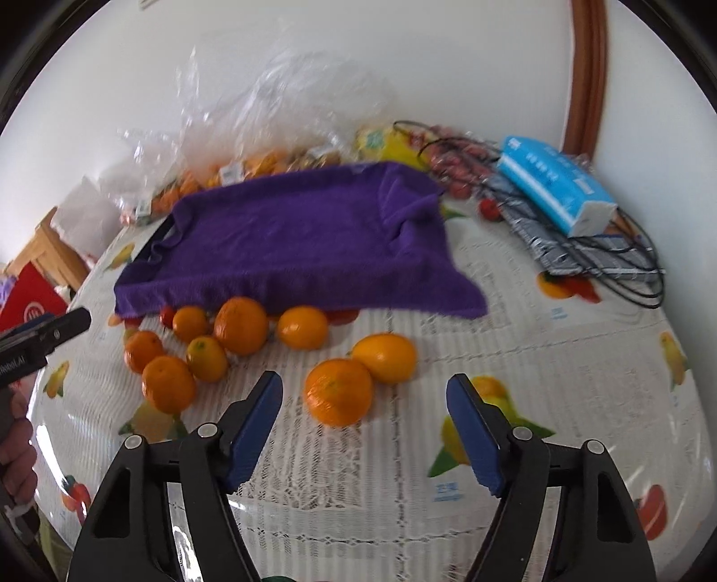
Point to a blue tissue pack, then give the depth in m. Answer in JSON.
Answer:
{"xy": [556, 183], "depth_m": 0.233}

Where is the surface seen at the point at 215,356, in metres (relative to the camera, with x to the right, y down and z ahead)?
(-0.105, 0.036, 0.173)

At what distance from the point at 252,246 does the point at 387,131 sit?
0.866 ft

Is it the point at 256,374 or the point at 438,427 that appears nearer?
the point at 438,427

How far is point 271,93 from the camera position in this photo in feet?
0.88

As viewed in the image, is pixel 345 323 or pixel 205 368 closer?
pixel 205 368

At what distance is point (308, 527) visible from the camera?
4.61 inches

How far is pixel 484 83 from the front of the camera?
1.134 feet

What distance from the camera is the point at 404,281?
20.2 centimetres

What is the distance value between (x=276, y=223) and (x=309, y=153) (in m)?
0.15

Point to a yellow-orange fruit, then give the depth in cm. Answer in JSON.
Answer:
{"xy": [386, 357], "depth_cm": 16.4}

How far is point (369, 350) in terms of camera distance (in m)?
0.17

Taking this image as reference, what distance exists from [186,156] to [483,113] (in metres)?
0.51

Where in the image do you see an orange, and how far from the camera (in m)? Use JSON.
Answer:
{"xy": [339, 391], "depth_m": 0.147}

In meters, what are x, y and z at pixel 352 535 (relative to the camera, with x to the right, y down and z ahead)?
(-0.006, 0.127, 0.114)

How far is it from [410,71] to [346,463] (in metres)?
0.55

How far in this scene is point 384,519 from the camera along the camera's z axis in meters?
0.12

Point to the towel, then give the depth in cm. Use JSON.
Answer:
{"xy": [287, 250], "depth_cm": 27.1}

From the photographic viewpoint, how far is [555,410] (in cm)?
14.6

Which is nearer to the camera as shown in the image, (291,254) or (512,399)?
(512,399)

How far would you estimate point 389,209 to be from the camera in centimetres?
27.1
